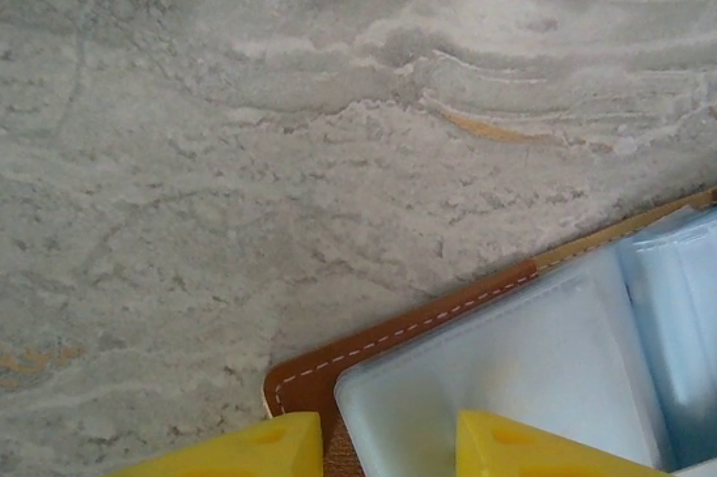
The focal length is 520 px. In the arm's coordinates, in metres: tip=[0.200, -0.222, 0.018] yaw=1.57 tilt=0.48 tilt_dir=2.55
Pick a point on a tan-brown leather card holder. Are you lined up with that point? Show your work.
Tan-brown leather card holder: at (298, 383)
Going straight down, the gripper lands at: (386, 439)
Error right in the picture ≈ -0.015 m
Error up in the picture ≈ 0.010 m
Picture right, in the arm's axes = (cos(yaw), sin(yaw)) = (cos(1.57), sin(1.57)) = (0.001, 1.000)
Picture up, in the arm's axes = (-sin(yaw), cos(yaw)) = (-1.000, 0.001)
Move = error right · picture right + error up · picture up = -0.015 · (0.001, 1.000) + 0.010 · (-1.000, 0.001) = (-0.010, -0.015) m
Target = tip + move = (0.200, -0.222) + (-0.010, -0.015) = (0.190, -0.237) m
Distance to move = √((-0.010)² + (-0.015)²) = 0.018 m
Lined up (within 0.02 m)? 0.018 < 0.02, so yes
